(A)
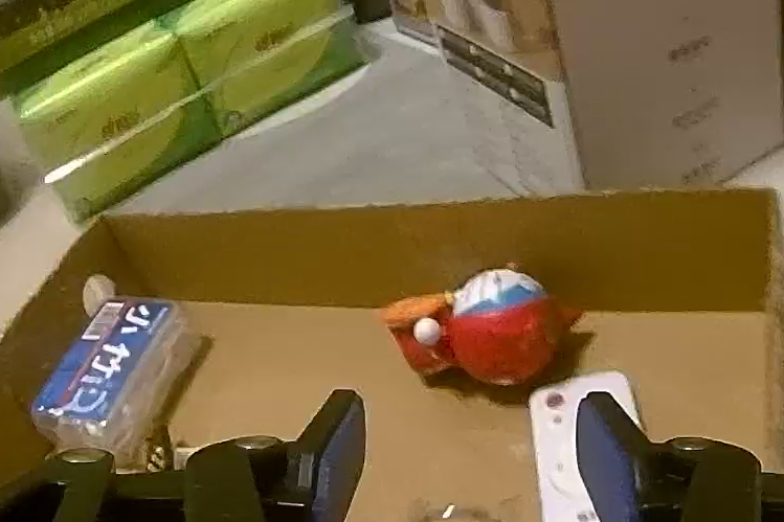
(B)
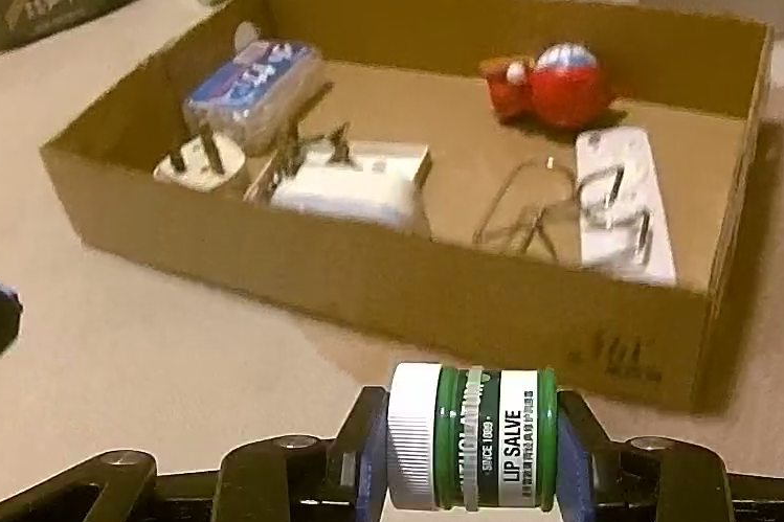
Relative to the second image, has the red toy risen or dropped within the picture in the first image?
Dropped.
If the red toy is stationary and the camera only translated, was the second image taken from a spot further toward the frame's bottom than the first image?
Yes.
